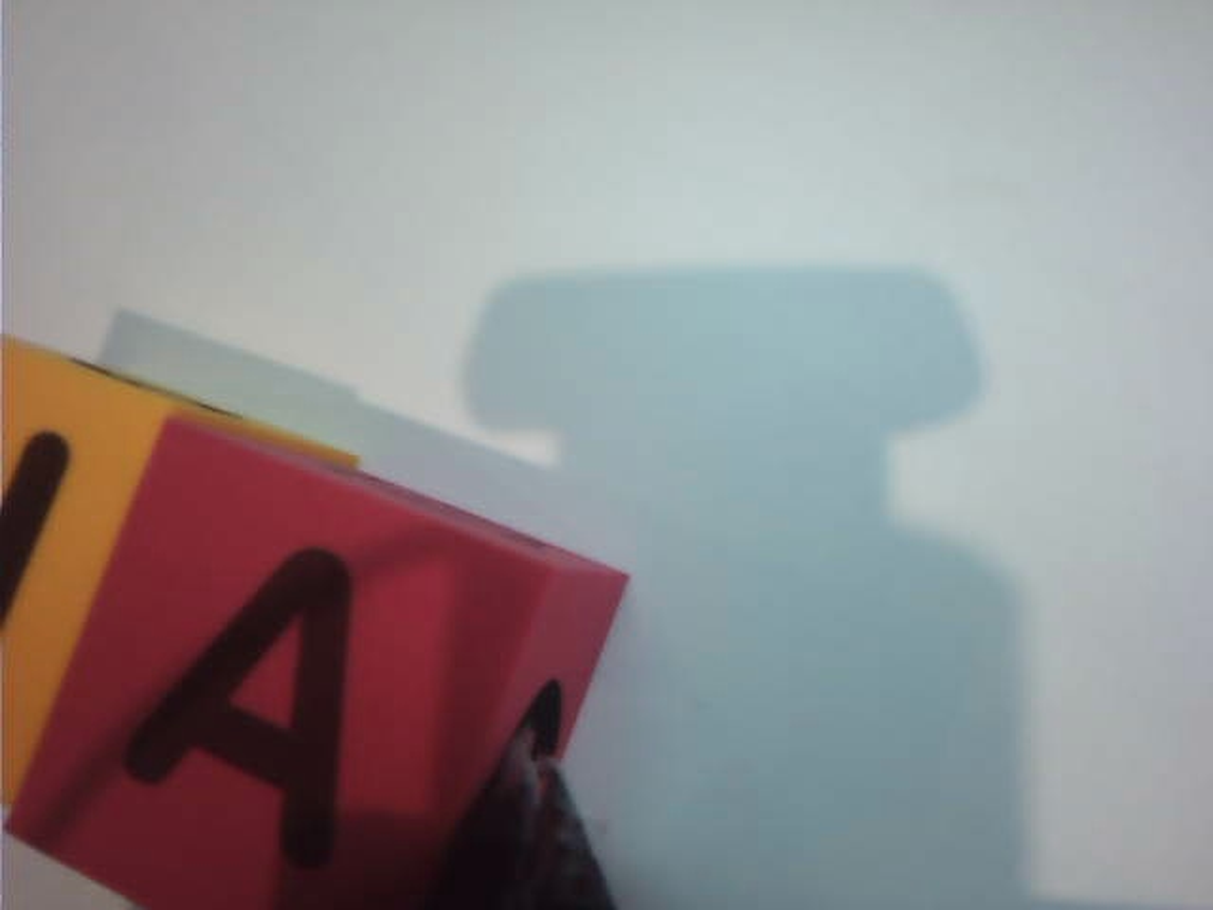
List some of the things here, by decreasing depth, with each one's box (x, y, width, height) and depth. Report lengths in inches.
- yellow letter block: [0, 337, 356, 467]; 4.1 in
- red letter block: [9, 421, 616, 489]; 3.7 in

